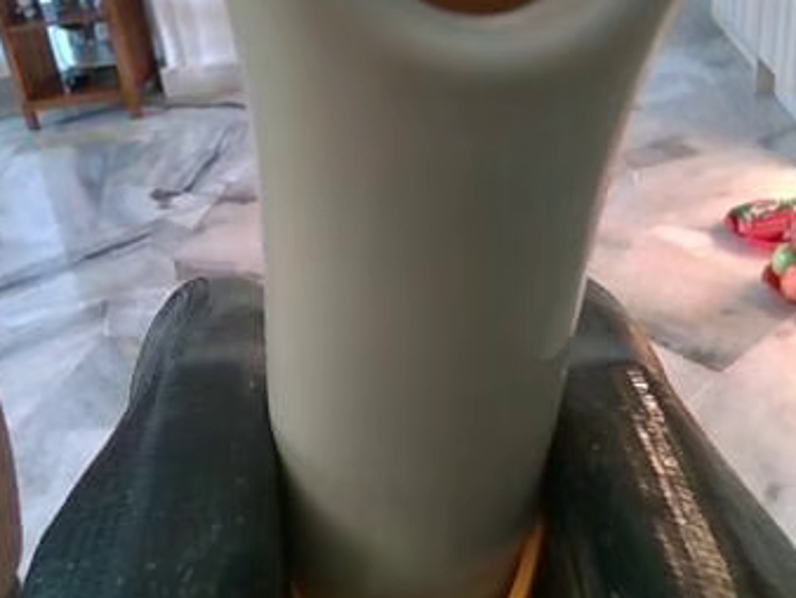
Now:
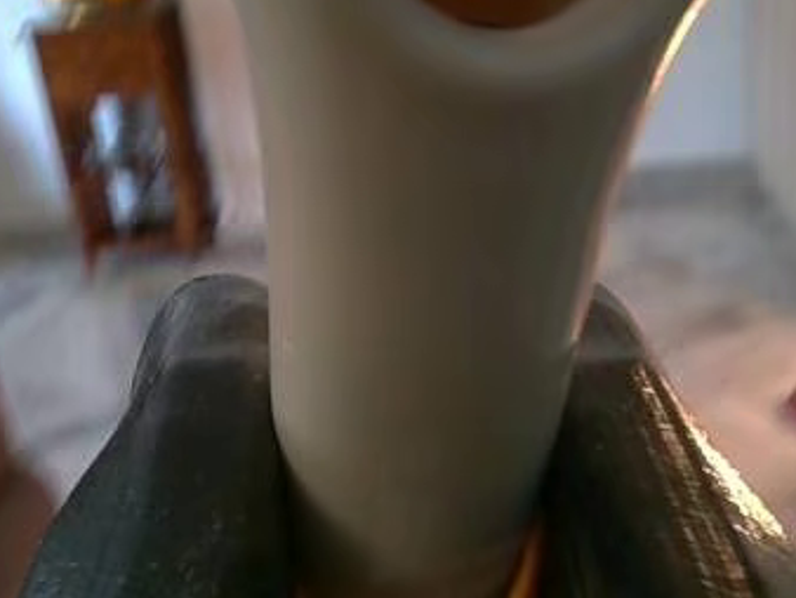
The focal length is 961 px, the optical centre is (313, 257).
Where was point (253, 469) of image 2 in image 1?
on the gripper
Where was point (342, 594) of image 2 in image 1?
on the gripper
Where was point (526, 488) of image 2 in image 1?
on the gripper
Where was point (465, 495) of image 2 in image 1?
on the gripper
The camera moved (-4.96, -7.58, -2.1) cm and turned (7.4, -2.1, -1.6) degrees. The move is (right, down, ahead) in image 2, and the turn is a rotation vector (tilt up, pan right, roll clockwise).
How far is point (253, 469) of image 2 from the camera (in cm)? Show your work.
In image 1: it moves with the camera, so can't triangulate
Depth: about 6.6 cm
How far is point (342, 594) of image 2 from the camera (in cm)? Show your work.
In image 1: it moves with the camera, so can't triangulate
Depth: about 7.0 cm
